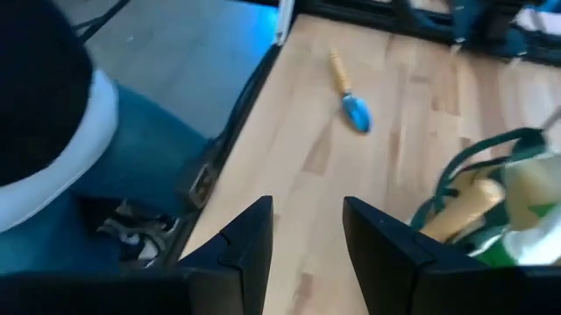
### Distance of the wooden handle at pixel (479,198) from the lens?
About 19.0 cm.

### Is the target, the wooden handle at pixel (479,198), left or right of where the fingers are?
Right.

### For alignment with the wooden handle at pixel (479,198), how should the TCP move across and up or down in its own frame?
Right by 12.1 cm; down by 3.6 cm.

